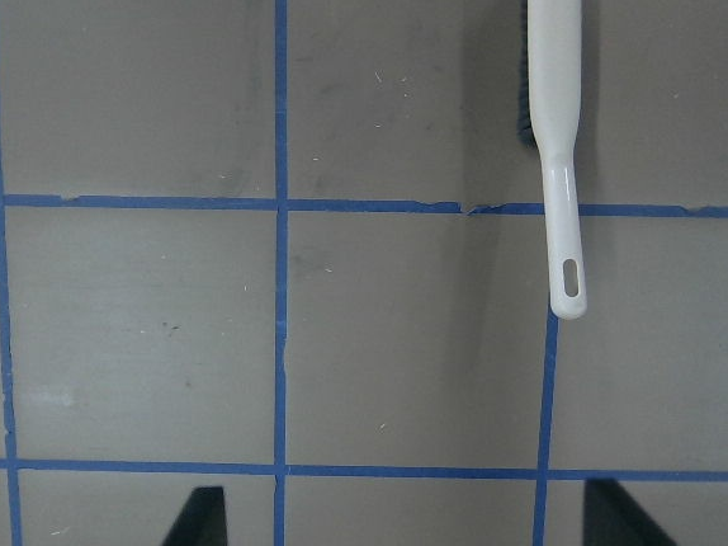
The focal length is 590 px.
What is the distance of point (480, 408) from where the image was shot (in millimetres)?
528

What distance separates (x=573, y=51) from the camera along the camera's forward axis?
440 millimetres

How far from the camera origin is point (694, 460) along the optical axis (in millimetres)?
535

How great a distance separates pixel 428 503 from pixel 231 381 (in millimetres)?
212

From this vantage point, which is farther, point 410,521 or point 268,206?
point 410,521

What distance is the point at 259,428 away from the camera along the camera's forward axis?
52.8 cm

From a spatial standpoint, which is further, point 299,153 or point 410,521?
point 410,521

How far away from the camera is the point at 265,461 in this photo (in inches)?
20.96

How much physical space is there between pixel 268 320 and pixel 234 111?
0.592 feet

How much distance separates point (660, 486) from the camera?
53.8 centimetres

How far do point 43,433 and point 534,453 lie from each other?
1.464 ft

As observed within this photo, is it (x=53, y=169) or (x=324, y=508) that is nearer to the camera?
(x=53, y=169)

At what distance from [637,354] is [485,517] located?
0.661 ft

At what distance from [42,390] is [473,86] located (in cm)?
46.2

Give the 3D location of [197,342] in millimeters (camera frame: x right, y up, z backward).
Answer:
(-148, -61, -518)

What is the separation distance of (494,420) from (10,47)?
52.3cm

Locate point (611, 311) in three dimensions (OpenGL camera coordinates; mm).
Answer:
(217, -34, -518)

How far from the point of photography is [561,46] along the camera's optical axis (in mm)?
439

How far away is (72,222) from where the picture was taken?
19.87 inches

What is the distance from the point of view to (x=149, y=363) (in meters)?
0.520

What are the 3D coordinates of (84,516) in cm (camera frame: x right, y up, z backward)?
(-26.0, -22.6, -53.8)
